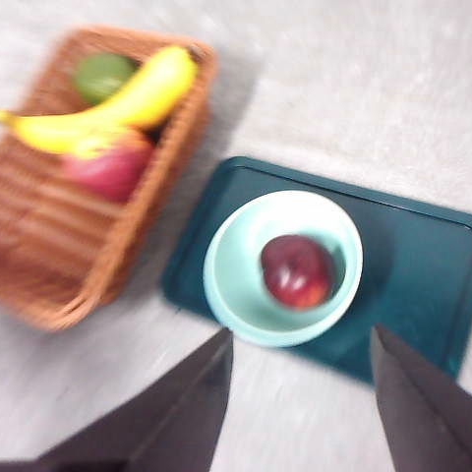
The along-axis distance from the fingertips to the green fruit works out to 14.4 inches.
For pointing at the green fruit, the required shift in the wrist image is up.
The fingertips would draw level with the plum after a forward move of 7.6 inches.
The forward offset of the bowl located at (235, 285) from the gripper's fingertips along the gripper's pointing direction is 8.6 inches.
The lateral offset of the plum from the gripper fingertips is 0.1 inches to the left.
The distance separating the tray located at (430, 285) from the fingertips is 10.2 inches.
The TCP must translate sideways to align with the bowl, by 2.1 inches to the left.
